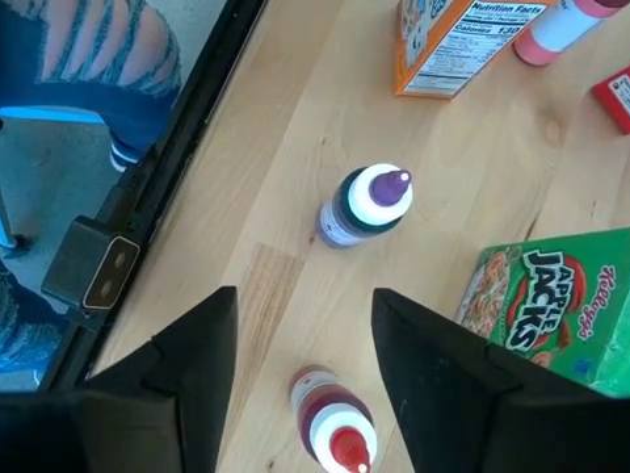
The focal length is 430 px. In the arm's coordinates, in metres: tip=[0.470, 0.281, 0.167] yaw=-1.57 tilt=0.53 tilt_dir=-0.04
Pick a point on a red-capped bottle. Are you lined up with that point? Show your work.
Red-capped bottle: pixel (337, 431)
Going straight down, the gripper lands at: (279, 306)
Error right in the picture ≈ 0.020 m
Error up in the picture ≈ -0.052 m
Picture right, in the arm's axes = (cos(yaw), sin(yaw)) = (cos(-1.57), sin(-1.57)) = (0.001, -1.000)
Picture up, in the arm's axes = (-sin(yaw), cos(yaw)) = (1.000, 0.001)
Move = error right × picture right + error up × picture up = 0.020 × (0.001, -1.000) + (-0.052) × (1.000, 0.001) = (-0.052, -0.020) m
Goal = tip + move = (0.470, 0.281) + (-0.052, -0.020) = (0.418, 0.261) m
Distance to move = √((-0.052)² + (-0.020)²) = 0.056 m
Lined up (within 0.02 m)? 0.056 ≥ 0.02, so no
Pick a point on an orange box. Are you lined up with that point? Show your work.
Orange box: pixel (453, 32)
Going straight down, the gripper lands at: (279, 306)
Error right in the picture ≈ 0.089 m
Error up in the picture ≈ 0.143 m
Picture right, in the arm's axes = (cos(yaw), sin(yaw)) = (cos(-1.57), sin(-1.57)) = (0.001, -1.000)
Picture up, in the arm's axes = (-sin(yaw), cos(yaw)) = (1.000, 0.001)
Move = error right × picture right + error up × picture up = 0.089 × (0.001, -1.000) + 0.143 × (1.000, 0.001) = (0.143, -0.089) m
Goal = tip + move = (0.470, 0.281) + (0.143, -0.089) = (0.613, 0.192) m
Distance to move = √(0.143² + (-0.089)²) = 0.168 m
Lined up (within 0.02 m)? 0.168 ≥ 0.02, so no
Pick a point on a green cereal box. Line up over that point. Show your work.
Green cereal box: pixel (579, 297)
Going straight down, the gripper lands at: (279, 306)
Error right in the picture ≈ 0.132 m
Error up in the picture ≈ 0.003 m
Picture right, in the arm's axes = (cos(yaw), sin(yaw)) = (cos(-1.57), sin(-1.57)) = (0.001, -1.000)
Picture up, in the arm's axes = (-sin(yaw), cos(yaw)) = (1.000, 0.001)
Move = error right × picture right + error up × picture up = 0.132 × (0.001, -1.000) + 0.003 × (1.000, 0.001) = (0.003, -0.132) m
Goal = tip + move = (0.470, 0.281) + (0.003, -0.132) = (0.473, 0.149) m
Distance to move = √(0.003² + (-0.132)²) = 0.132 m
Already lined up (within 0.02 m)? 0.132 ≥ 0.02, so no
